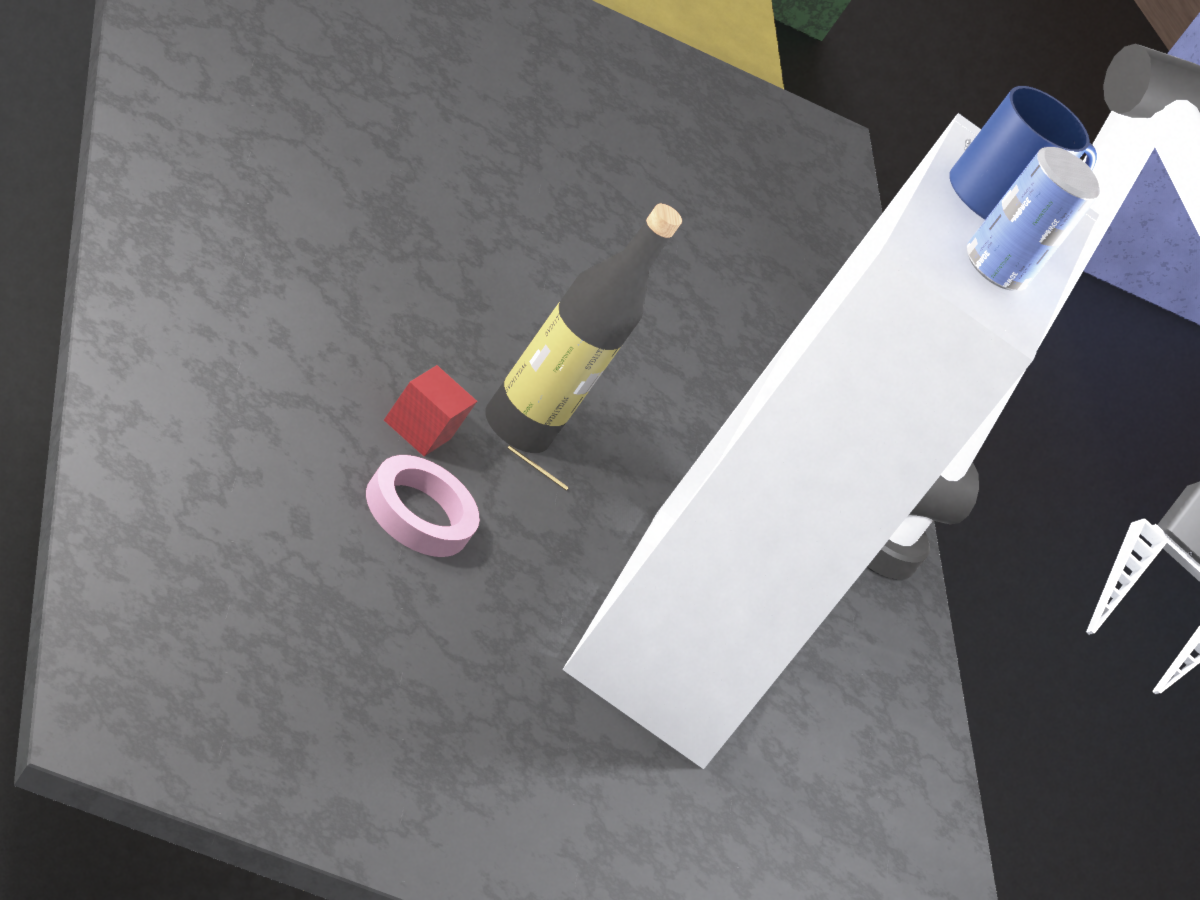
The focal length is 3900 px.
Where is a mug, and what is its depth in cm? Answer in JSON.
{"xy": [1015, 146], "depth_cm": 351.9}
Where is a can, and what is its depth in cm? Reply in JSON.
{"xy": [1033, 218], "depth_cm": 343.5}
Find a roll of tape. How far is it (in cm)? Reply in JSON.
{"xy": [411, 524], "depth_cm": 370.9}
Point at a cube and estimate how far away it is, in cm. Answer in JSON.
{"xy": [430, 410], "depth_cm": 382.0}
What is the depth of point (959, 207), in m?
3.551
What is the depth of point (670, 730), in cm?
370.7
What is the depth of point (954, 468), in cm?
406.2
